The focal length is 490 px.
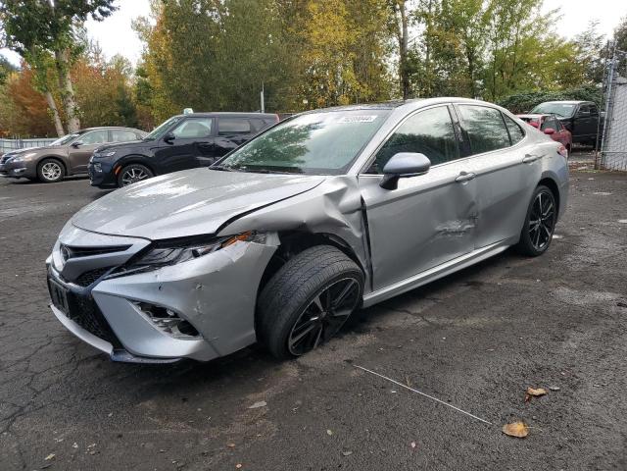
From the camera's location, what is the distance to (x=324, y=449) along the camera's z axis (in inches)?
84.2

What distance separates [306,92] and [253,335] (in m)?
27.7

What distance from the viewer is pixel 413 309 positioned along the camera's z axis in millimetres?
3648

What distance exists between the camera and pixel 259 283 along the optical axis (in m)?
2.63

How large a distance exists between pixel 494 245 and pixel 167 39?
25117 millimetres

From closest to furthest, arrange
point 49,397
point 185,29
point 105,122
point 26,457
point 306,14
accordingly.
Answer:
1. point 26,457
2. point 49,397
3. point 185,29
4. point 306,14
5. point 105,122

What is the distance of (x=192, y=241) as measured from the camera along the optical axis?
96.1 inches

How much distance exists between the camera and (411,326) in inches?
132

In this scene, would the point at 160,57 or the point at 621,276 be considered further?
the point at 160,57

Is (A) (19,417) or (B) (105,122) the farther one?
(B) (105,122)

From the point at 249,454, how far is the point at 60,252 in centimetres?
166

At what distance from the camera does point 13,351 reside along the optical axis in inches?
125

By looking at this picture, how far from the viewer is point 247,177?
10.8 feet

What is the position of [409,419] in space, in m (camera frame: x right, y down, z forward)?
(0.46, 0.88, 2.33)

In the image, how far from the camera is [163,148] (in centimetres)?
1010

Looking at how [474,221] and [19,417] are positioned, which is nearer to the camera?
[19,417]

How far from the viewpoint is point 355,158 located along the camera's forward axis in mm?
3197

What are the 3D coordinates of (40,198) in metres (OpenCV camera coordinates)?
(-5.91, -0.80, 10.52)

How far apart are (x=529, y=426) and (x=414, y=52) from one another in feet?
90.5

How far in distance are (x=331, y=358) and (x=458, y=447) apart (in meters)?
0.98

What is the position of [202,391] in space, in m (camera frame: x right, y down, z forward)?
(-0.60, 0.84, 2.64)

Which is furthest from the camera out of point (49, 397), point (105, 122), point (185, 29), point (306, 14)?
point (105, 122)

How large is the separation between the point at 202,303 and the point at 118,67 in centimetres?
4981
